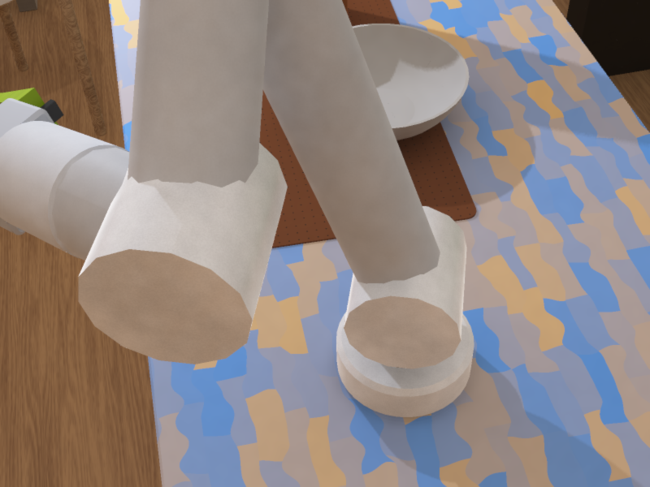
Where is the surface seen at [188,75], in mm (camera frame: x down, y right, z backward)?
(-74, -60, -403)

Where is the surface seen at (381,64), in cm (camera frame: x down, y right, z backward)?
(-18.7, 5.9, -95.2)

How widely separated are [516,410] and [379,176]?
0.24 meters

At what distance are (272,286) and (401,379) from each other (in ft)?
0.53

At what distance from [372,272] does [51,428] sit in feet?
4.10

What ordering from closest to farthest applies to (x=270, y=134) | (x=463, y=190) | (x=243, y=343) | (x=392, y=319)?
1. (x=243, y=343)
2. (x=392, y=319)
3. (x=463, y=190)
4. (x=270, y=134)

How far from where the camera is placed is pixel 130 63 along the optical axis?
997 millimetres

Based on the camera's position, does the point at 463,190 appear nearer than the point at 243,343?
No

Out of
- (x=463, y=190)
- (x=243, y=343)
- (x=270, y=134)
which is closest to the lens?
(x=243, y=343)

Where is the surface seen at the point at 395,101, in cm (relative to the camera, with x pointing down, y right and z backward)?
(-14.4, 7.1, -92.7)

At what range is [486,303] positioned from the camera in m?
0.75

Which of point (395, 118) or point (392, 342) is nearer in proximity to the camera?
point (392, 342)

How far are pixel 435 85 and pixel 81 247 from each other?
1.821ft

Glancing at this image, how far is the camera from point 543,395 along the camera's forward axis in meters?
0.69

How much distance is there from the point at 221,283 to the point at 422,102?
581 mm

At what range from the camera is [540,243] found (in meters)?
0.79

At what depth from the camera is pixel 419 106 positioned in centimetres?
91.9

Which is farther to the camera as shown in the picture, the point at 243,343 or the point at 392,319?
the point at 392,319

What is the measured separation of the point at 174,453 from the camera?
0.66m

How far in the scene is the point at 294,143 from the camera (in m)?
0.53

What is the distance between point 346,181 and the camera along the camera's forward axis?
53.9cm

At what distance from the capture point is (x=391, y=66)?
951mm

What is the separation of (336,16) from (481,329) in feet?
1.10
